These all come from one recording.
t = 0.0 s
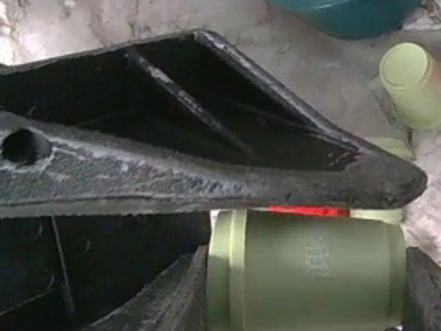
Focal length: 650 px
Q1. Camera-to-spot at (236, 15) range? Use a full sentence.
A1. Measured from the camera, the spot at (236, 15) is 16.3 in away.

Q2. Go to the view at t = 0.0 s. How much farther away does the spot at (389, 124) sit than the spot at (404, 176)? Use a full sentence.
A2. Measured from the camera, the spot at (389, 124) sits behind the spot at (404, 176) by 8.2 in.

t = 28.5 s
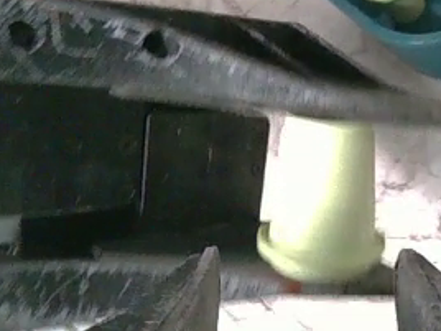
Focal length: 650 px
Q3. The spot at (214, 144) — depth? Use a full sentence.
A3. The camera is separated from the spot at (214, 144) by 8.5 in.

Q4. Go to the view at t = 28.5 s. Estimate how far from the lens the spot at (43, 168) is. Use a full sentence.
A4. The depth of the spot at (43, 168) is 7.3 in.

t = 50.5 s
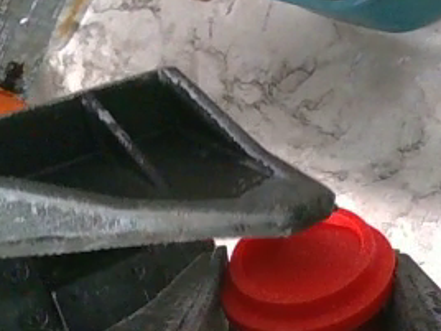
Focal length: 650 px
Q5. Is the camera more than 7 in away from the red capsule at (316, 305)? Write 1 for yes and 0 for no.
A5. 0

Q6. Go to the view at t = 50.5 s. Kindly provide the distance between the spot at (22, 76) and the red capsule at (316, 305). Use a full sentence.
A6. Taking depth into account, the spot at (22, 76) and the red capsule at (316, 305) are 25.7 in apart.

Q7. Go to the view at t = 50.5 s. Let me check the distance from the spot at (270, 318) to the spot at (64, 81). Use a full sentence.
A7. Measured point to point, the spot at (270, 318) and the spot at (64, 81) are 23.5 in apart.

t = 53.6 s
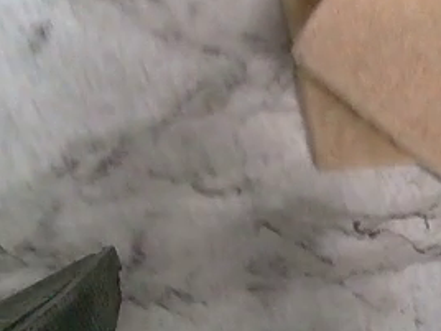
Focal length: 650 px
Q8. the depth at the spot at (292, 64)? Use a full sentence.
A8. Measured from the camera, the spot at (292, 64) is 9.1 in away.

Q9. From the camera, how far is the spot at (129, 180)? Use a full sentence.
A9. The spot at (129, 180) has a depth from the camera of 8.1 in.

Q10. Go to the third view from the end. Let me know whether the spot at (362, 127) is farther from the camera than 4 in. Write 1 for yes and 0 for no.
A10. 1

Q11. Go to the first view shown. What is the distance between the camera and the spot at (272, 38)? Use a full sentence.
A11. Along the camera's viewing axis, the spot at (272, 38) is 15.5 in out.

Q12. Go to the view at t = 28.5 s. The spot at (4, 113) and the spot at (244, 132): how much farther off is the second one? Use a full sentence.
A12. Measured from the camera, the spot at (244, 132) sits behind the spot at (4, 113) by 1.7 in.

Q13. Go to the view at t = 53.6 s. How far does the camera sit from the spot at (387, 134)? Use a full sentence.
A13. The spot at (387, 134) has a depth from the camera of 8.0 in.

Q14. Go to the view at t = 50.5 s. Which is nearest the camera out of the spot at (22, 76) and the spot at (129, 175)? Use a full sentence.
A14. Comparing how far the spot at (22, 76) and the spot at (129, 175) are from the camera, the nearer is the spot at (129, 175).

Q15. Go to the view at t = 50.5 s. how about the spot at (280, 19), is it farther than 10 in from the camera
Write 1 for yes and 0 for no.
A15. 1

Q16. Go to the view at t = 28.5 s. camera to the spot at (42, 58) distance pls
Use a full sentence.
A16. From where the picture was taken, the spot at (42, 58) is about 6.5 in away.

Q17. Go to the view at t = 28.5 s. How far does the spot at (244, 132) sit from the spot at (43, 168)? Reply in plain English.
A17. Straight-line distance, the spot at (43, 168) to the spot at (244, 132): 2.7 in.

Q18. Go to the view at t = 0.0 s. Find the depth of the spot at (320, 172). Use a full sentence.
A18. Along the camera's viewing axis, the spot at (320, 172) is 5.1 in out.

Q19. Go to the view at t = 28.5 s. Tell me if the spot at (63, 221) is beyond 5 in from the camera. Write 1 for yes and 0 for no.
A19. 1

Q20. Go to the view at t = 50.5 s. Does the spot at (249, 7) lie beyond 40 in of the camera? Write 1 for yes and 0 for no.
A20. 0

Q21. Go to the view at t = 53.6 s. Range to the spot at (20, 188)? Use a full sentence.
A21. The spot at (20, 188) sits 7.8 in from the camera.

